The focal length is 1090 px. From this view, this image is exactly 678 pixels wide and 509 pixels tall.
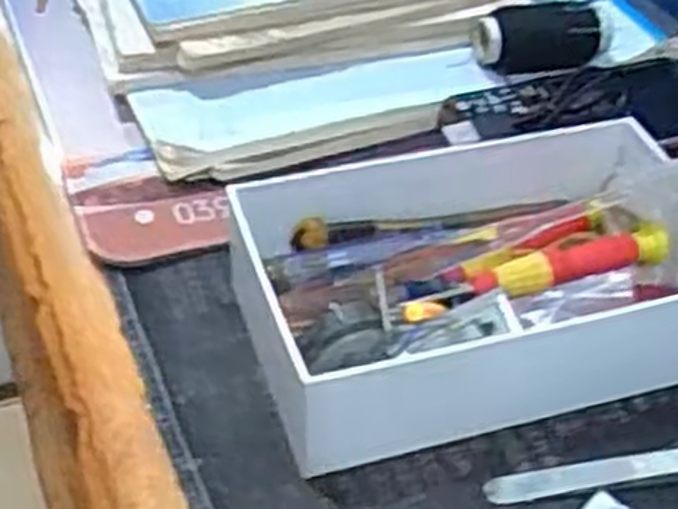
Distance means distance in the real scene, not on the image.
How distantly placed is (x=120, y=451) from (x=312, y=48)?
8.27 inches

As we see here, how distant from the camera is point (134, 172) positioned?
1.530 ft

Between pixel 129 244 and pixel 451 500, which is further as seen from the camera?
pixel 129 244

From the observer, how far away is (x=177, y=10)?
0.482 metres

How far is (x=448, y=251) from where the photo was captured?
0.408m

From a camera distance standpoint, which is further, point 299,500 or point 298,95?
point 298,95

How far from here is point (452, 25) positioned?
20.23 inches

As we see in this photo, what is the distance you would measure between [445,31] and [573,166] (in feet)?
0.374

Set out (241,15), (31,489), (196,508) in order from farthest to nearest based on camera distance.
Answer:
(31,489)
(241,15)
(196,508)

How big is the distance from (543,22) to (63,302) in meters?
0.245

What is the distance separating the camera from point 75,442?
1.259 feet

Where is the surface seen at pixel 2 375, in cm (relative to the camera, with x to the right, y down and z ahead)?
(-38.1, 13.7, 124.4)

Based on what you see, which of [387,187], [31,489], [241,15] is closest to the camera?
[387,187]

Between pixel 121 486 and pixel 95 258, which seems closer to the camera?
pixel 121 486

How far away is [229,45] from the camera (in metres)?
0.484

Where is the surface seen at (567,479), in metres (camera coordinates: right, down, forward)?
(0.079, 0.077, 0.367)

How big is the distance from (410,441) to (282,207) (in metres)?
0.099

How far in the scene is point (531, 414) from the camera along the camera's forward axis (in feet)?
1.256

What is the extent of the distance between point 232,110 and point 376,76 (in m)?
0.069

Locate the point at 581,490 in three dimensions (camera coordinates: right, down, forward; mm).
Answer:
(82, 80, 364)

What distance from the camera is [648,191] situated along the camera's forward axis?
414mm

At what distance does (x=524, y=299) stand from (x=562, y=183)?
0.069 m

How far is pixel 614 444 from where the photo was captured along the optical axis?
38.0 centimetres
